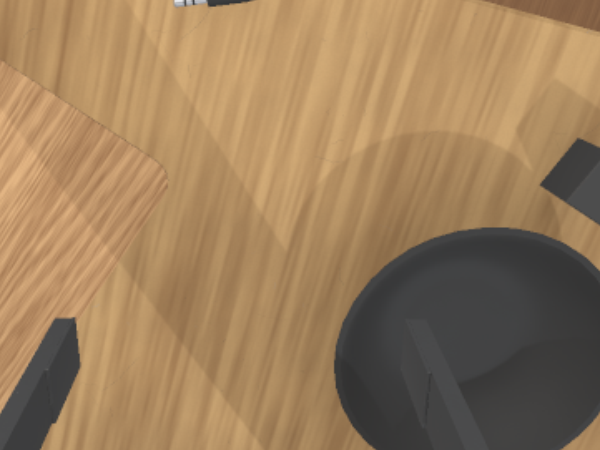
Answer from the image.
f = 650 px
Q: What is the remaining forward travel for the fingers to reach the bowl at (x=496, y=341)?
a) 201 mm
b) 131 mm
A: b)
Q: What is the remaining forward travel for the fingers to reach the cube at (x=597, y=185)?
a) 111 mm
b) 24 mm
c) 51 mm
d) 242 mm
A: a)
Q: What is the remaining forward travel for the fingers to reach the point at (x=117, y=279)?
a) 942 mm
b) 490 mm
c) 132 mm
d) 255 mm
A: c)
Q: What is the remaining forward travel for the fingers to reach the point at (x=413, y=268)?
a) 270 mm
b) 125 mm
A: b)
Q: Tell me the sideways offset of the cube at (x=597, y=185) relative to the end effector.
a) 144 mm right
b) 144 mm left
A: a)
